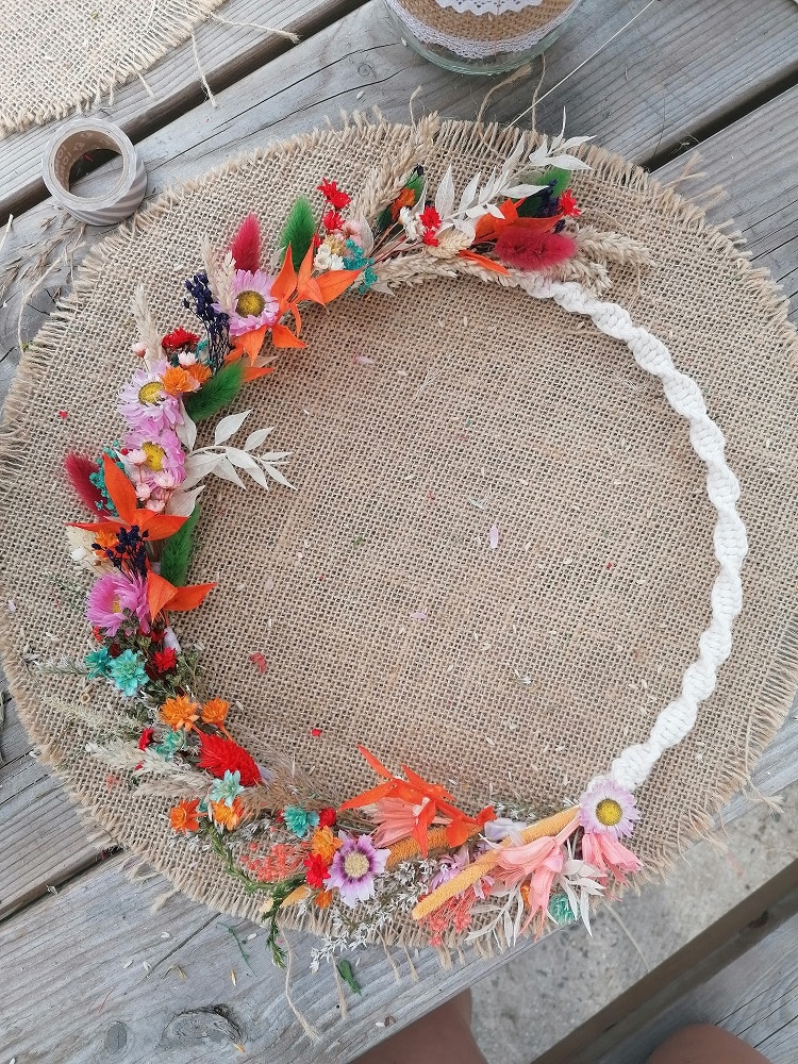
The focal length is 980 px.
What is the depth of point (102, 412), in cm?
48.1
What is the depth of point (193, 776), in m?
0.449
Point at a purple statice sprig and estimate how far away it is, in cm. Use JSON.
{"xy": [209, 319], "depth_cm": 43.8}
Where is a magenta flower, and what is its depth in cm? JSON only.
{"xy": [355, 868], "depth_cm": 45.4}
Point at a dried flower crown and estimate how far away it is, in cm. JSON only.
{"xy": [155, 562], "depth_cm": 46.6}
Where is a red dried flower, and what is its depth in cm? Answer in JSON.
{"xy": [533, 248], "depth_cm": 45.9}
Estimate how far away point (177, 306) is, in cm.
47.9
